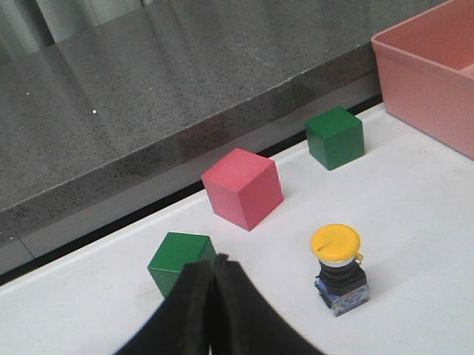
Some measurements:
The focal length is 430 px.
I'm wondering whether the green cube @ (335, 135) is less wide than 10 centimeters.

yes

I want to know how far the green cube @ (335, 135) is from the camera. (Unit: cm) Reply in plain English.

Roughly 49.1 centimeters.

